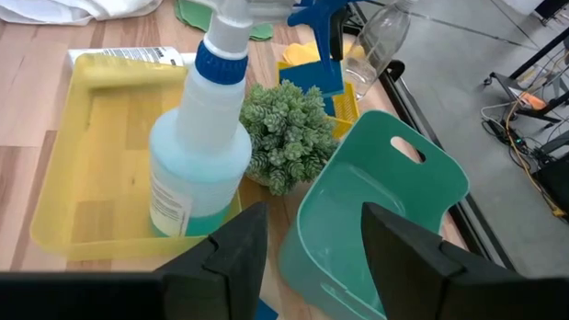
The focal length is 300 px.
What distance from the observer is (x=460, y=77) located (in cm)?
312.5

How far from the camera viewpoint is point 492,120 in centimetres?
277.0

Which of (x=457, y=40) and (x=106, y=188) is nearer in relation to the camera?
(x=106, y=188)

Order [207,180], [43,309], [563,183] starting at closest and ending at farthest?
[43,309], [207,180], [563,183]

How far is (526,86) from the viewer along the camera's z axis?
3108 mm

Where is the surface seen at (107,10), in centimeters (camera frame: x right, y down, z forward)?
(-29.5, -24.9, 50.2)

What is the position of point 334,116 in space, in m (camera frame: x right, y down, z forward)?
(0.093, -0.081, 0.561)

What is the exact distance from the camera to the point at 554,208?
7.611ft

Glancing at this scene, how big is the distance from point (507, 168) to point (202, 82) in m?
2.961

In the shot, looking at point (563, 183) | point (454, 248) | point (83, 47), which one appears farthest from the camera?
point (563, 183)

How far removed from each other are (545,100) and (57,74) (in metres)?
3.982

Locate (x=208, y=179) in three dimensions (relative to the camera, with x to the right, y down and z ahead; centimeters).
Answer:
(-6.1, 1.6, 24.1)

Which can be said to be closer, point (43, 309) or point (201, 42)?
point (43, 309)

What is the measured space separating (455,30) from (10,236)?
469.2cm

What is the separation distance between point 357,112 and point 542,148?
3.052m

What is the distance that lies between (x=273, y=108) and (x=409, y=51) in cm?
317.8

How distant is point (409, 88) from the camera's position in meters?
2.626

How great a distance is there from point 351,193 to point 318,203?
0.225 ft

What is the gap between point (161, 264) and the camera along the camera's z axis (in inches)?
13.06

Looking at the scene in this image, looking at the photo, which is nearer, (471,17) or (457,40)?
(457,40)

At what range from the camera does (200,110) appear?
0.675ft

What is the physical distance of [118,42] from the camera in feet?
1.647

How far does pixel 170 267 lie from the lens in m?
0.062
